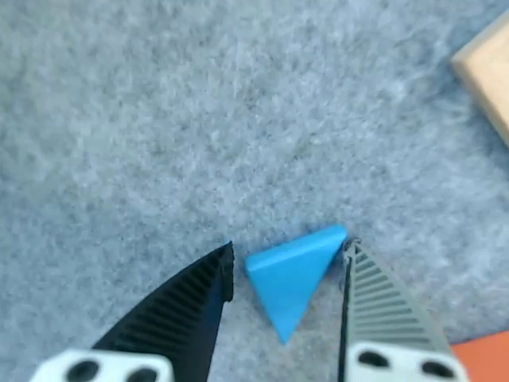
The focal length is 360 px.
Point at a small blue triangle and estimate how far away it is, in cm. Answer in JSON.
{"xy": [287, 274], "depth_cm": 11.5}
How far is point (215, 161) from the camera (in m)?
0.11
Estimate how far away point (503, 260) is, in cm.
12.0
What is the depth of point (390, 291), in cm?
9.4
